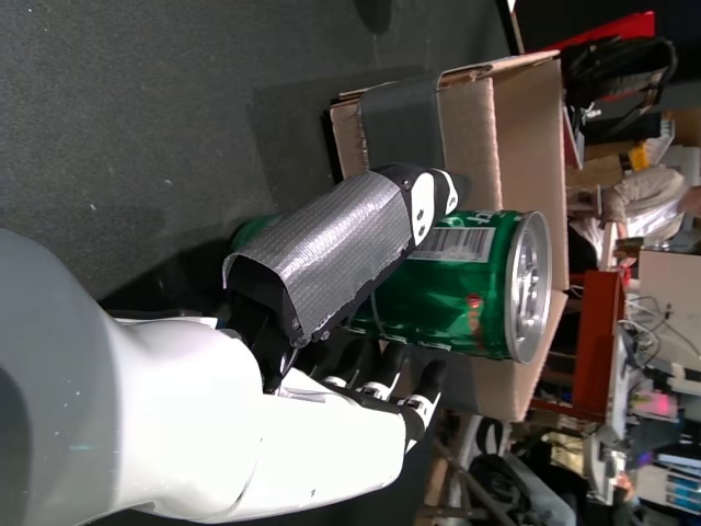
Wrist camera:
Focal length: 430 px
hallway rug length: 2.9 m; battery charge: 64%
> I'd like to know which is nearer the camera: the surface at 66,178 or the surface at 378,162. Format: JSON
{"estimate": "surface at 66,178"}
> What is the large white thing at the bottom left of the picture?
It is part of a robotic arm and hand.
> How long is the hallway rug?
2.9 m
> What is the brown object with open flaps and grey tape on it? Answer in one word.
Box
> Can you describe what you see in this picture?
A white and black robotic hand is holding a green can next to an open cardboard box on a dark surface, with a cluttered room in the background on the right.
